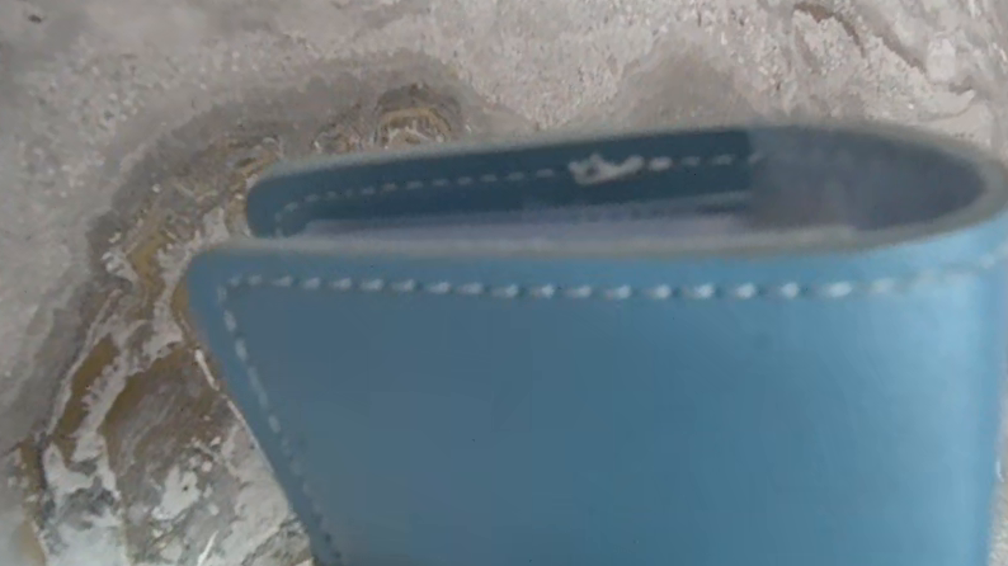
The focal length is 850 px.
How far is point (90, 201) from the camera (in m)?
0.140
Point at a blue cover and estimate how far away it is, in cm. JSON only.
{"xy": [618, 381], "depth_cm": 6.9}
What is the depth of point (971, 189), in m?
0.066
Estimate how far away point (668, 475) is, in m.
0.073
